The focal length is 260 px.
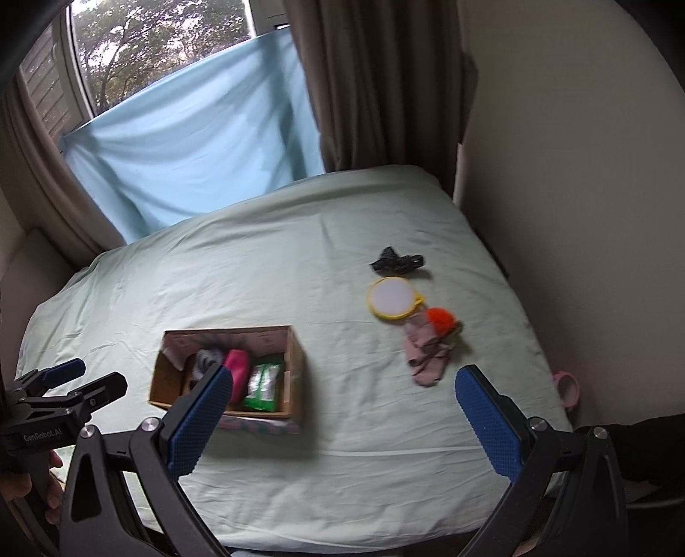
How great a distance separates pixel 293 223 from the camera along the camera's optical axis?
2.410 feet

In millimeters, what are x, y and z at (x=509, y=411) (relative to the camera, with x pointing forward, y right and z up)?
(73, 60, -43)

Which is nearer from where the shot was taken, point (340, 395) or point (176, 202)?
point (340, 395)

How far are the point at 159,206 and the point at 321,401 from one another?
1123 mm

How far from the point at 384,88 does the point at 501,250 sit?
0.646m

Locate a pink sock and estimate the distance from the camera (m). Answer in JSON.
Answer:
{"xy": [426, 354], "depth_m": 0.433}

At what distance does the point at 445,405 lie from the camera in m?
0.397

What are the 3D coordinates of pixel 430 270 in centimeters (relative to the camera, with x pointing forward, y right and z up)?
(56.7, 19.9, 4.8)

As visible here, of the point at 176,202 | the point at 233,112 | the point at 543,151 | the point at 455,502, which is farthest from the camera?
the point at 176,202

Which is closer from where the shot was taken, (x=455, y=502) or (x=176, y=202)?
(x=455, y=502)

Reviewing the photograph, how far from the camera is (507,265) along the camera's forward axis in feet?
2.400

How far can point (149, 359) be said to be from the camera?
0.526 meters

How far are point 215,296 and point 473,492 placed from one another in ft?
2.292

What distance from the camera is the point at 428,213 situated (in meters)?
0.677

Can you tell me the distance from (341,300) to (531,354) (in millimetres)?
415

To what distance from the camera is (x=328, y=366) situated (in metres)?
0.477

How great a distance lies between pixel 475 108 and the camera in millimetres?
608

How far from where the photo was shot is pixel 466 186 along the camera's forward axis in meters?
0.853

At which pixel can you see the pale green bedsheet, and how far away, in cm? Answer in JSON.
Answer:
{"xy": [300, 471], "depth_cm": 36.3}
